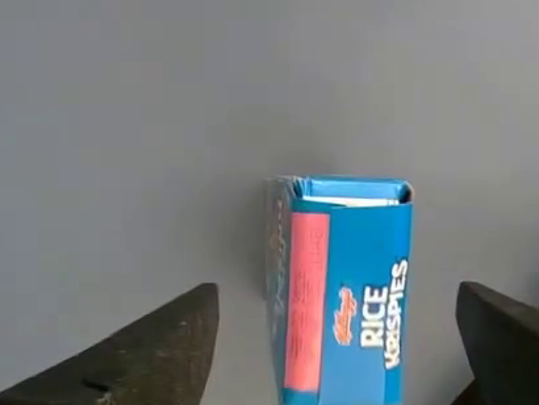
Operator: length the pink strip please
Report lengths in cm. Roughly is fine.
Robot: 6 centimetres
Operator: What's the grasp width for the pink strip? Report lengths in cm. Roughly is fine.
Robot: 1 centimetre
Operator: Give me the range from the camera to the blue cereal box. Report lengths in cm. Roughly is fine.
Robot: 13 centimetres
